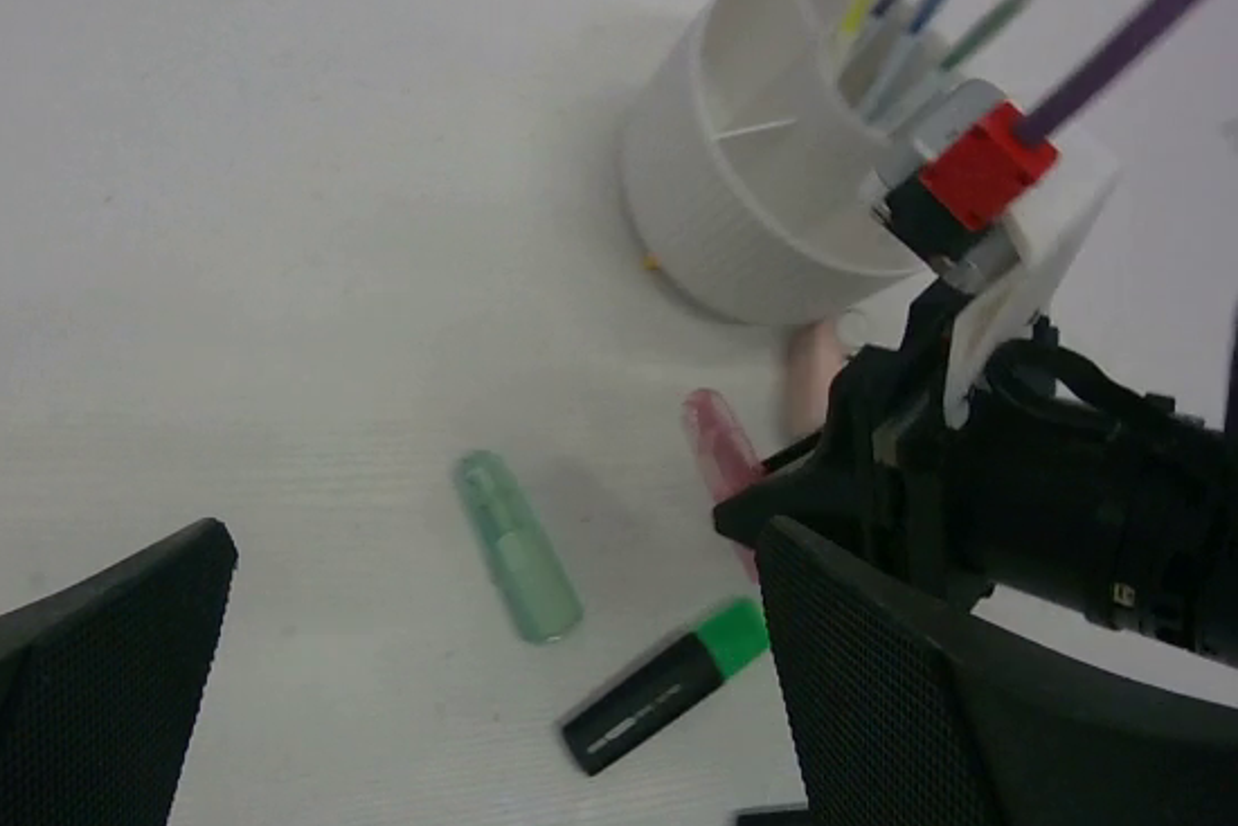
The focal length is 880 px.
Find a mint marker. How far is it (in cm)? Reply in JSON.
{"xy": [518, 548], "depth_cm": 36.9}
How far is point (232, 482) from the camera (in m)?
0.35
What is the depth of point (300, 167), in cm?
38.6
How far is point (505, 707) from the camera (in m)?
0.36
